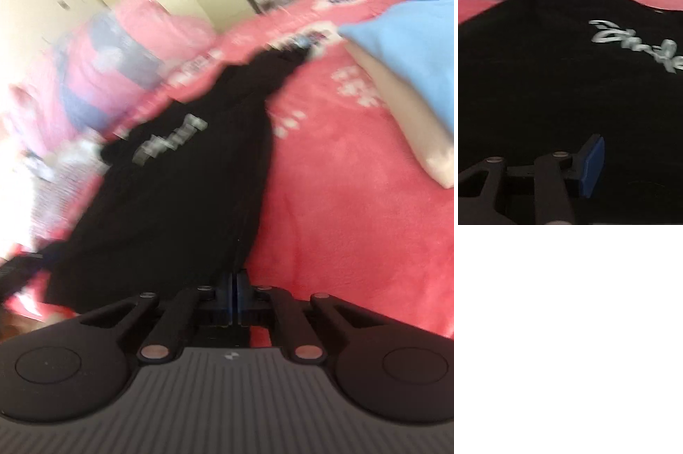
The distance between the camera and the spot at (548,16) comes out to 385 millimetres.
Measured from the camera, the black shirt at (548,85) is 281 millimetres away.
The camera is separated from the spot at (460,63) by 269 millimetres.
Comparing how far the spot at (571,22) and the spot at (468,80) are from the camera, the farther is the spot at (571,22).
